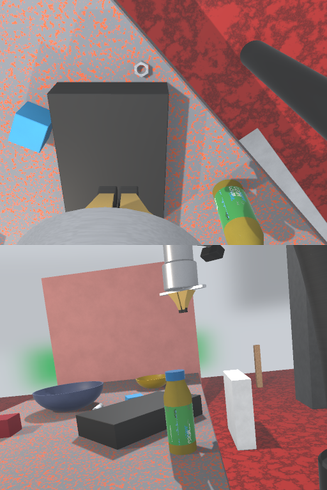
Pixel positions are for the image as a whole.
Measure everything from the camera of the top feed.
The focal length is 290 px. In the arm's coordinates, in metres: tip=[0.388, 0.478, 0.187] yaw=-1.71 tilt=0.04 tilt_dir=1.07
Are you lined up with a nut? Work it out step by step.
Nut: pixel (138, 72)
Spot straight below the gripper: (135, 73)
Gap right in the image ~ 0.004 m
Gap up in the image ~ 0.001 m
Image right, in the arm's axes = (cos(yaw), sin(yaw)) = (cos(-1.71), sin(-1.71)) = (-0.139, -0.990)
Image up, in the arm's axes = (-sin(yaw), cos(yaw)) = (0.990, -0.139)
Move = gap right * image right + gap up * image up = 0.004 * (-0.139, -0.990) + 0.001 * (0.990, -0.139) = (0.000, -0.004) m
New position = tip + move = (0.388, 0.478) + (0.000, -0.004) = (0.388, 0.474) m
Length of the move = sqrt(0.000**2 + (-0.004)**2) = 0.004 m
Lined up (within 0.02 m)? 0.004 < 0.02, so yes
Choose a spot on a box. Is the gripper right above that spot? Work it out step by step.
Box: pixel (111, 139)
Spot straight below the gripper: (135, 73)
Gap right in the image ~ -0.028 m
Gap up in the image ~ -0.070 m
Image right, in the arm's axes = (cos(yaw), sin(yaw)) = (cos(-1.71), sin(-1.71)) = (-0.139, -0.990)
Image up, in the arm's axes = (-sin(yaw), cos(yaw)) = (0.990, -0.139)
Move = gap right * image right + gap up * image up = -0.028 * (-0.139, -0.990) + (-0.070) * (0.990, -0.139) = (-0.065, 0.037) m
New position = tip + move = (0.388, 0.478) + (-0.065, 0.037) = (0.323, 0.515) m
Length of the move = sqrt((-0.065)**2 + 0.037**2) = 0.075 m
Lined up (within 0.02 m)? 0.075 >= 0.02, so no
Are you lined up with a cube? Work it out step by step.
Cube: pixel (31, 127)
Spot straight below the gripper: (135, 73)
Gap right in the image ~ -0.123 m
Gap up in the image ~ -0.057 m
Image right, in the arm's axes = (cos(yaw), sin(yaw)) = (cos(-1.71), sin(-1.71)) = (-0.139, -0.990)
Image up, in the arm's axes = (-sin(yaw), cos(yaw)) = (0.990, -0.139)
Move = gap right * image right + gap up * image up = -0.123 * (-0.139, -0.990) + (-0.057) * (0.990, -0.139) = (-0.039, 0.130) m
New position = tip + move = (0.388, 0.478) + (-0.039, 0.130) = (0.349, 0.608) m
Length of the move = sqrt((-0.039)**2 + 0.130**2) = 0.136 m
Lined up (within 0.02 m)? 0.136 >= 0.02, so no
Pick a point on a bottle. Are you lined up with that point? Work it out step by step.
Bottle: pixel (238, 220)
Spot straight below the gripper: (135, 73)
Gap right in the image ~ 0.124 m
Gap up in the image ~ -0.157 m
Image right, in the arm's axes = (cos(yaw), sin(yaw)) = (cos(-1.71), sin(-1.71)) = (-0.139, -0.990)
Image up, in the arm's axes = (-sin(yaw), cos(yaw)) = (0.990, -0.139)
Move = gap right * image right + gap up * image up = 0.124 * (-0.139, -0.990) + (-0.157) * (0.990, -0.139) = (-0.173, -0.101) m
New position = tip + move = (0.388, 0.478) + (-0.173, -0.101) = (0.215, 0.377) m
Length of the move = sqrt((-0.173)**2 + (-0.101)**2) = 0.200 m
Lined up (within 0.02 m)? 0.200 >= 0.02, so no
